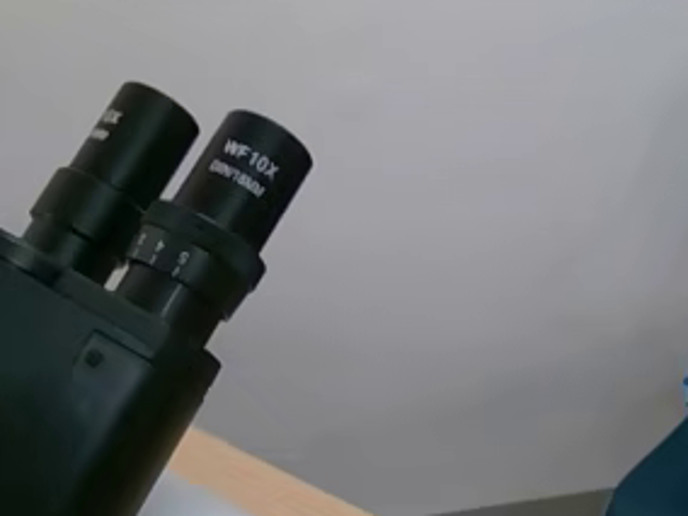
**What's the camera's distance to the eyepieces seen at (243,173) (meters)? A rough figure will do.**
The eyepieces seen at (243,173) sits about 0.25m away.

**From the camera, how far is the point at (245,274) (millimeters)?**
Approximately 251mm.

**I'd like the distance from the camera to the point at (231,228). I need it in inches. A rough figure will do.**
About 10in from the camera.

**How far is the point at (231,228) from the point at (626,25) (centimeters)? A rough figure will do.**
Estimated: 92cm.

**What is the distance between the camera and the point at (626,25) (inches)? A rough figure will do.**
Around 42in.

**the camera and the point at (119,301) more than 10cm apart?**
yes

